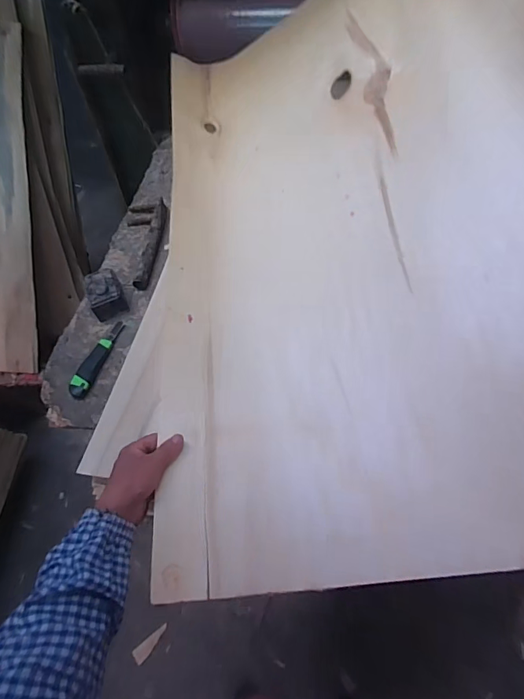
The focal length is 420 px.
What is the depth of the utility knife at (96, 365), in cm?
91.4
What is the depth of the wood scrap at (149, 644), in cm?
121.7
